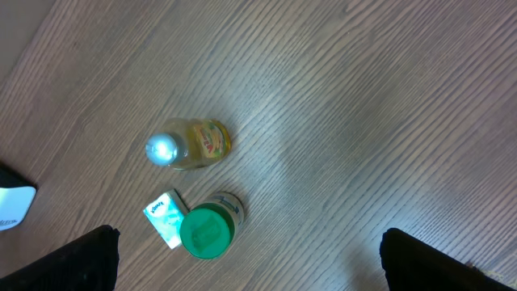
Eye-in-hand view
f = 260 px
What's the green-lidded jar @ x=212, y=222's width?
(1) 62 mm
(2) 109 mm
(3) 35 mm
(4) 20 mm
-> 1
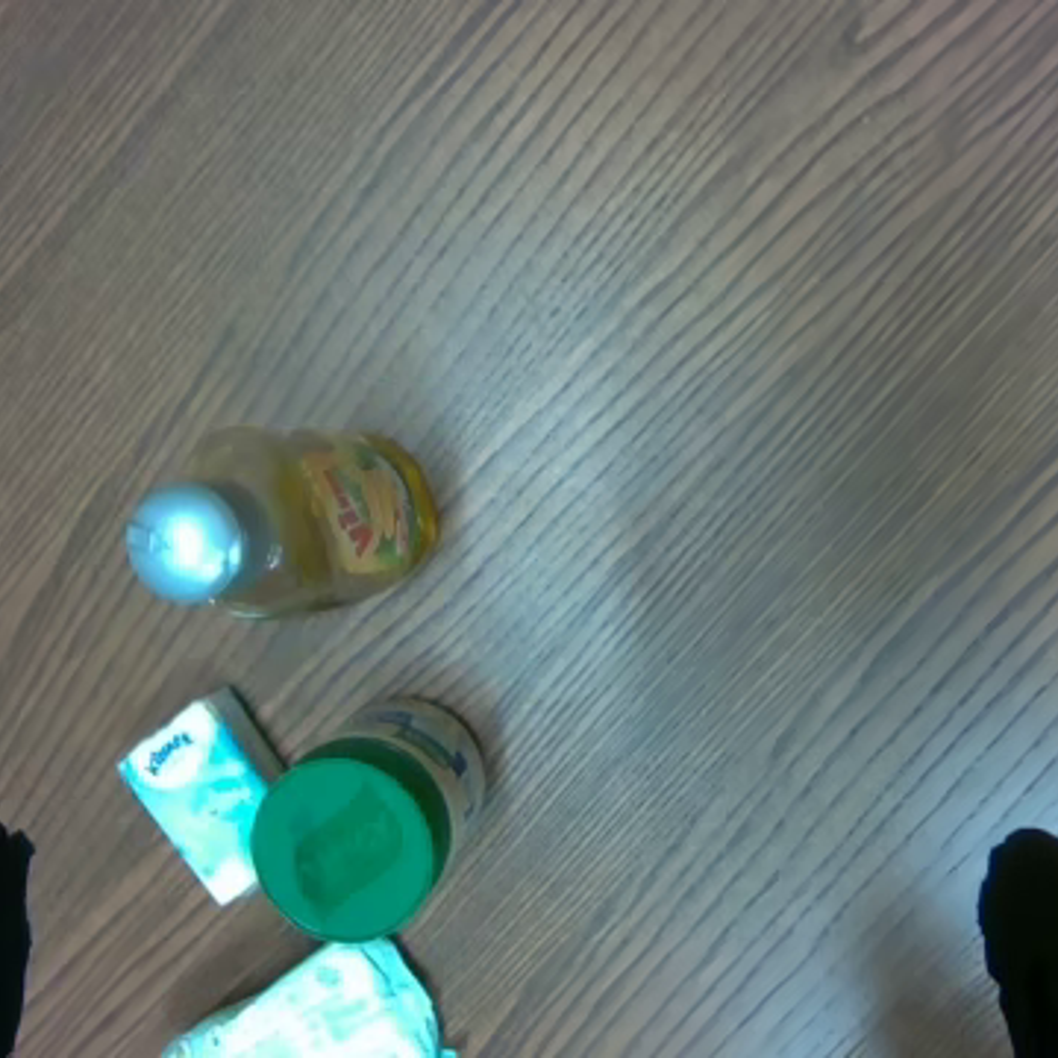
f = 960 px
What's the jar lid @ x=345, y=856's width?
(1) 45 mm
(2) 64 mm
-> 2
